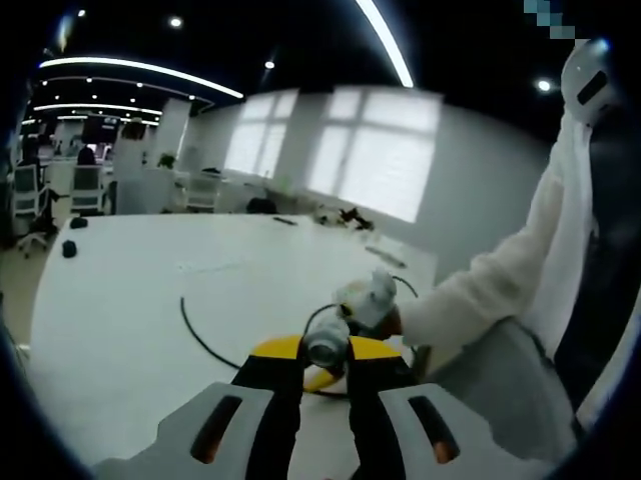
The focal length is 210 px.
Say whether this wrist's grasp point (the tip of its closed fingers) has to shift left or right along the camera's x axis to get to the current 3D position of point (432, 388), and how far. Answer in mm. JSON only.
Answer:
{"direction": "right", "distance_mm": 33}

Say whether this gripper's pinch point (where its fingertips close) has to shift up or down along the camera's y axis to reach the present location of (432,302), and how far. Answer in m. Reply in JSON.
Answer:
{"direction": "down", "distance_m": 0.033}

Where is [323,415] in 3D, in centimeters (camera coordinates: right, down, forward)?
(0.0, 26.1, 23.7)

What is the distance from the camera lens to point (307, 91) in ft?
8.920

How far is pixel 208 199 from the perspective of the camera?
263.2 cm

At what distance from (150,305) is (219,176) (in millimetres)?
3043

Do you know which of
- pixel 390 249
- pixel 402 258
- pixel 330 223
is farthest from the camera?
pixel 330 223

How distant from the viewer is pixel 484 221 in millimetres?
1797

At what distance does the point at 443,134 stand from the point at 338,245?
6.324ft

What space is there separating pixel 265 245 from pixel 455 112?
99.16 inches

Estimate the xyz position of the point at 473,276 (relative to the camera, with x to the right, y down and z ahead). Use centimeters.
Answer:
(23.0, 5.4, 26.2)

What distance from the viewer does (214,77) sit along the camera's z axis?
2.693 meters

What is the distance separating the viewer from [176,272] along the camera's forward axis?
47.2cm

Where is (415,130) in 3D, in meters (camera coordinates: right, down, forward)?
(1.085, -1.308, 2.077)

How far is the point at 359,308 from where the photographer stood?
0.264 m

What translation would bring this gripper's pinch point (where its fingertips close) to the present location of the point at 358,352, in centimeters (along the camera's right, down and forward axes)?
(1.2, -0.9, -3.1)

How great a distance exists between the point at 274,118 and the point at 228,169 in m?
1.397

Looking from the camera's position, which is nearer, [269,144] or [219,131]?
[269,144]

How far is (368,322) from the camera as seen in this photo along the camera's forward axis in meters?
0.267

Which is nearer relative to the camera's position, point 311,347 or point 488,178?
point 311,347

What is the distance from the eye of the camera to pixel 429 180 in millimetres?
2084

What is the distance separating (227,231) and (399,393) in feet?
3.216

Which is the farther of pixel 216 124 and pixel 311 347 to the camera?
pixel 216 124

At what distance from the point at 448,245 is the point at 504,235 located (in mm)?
704

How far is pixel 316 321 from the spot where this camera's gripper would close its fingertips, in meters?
0.389

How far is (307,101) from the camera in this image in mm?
2740

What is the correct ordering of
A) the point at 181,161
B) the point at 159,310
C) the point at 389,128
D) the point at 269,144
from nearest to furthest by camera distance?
the point at 159,310
the point at 389,128
the point at 269,144
the point at 181,161
